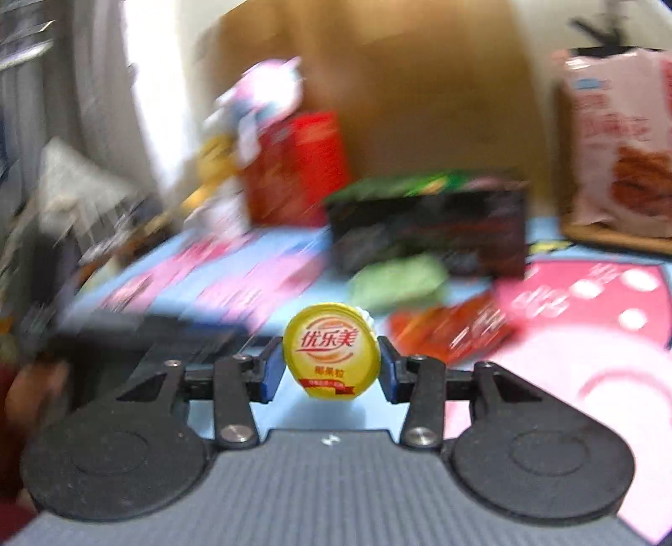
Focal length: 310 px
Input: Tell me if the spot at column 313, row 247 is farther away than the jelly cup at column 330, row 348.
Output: Yep
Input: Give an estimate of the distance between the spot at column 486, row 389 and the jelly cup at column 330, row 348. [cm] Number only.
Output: 6.7
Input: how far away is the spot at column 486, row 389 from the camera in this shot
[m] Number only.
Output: 0.071
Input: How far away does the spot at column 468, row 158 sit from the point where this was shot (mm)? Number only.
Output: 441
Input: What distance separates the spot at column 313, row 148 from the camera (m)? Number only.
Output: 0.494
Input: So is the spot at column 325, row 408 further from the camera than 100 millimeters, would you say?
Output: Yep
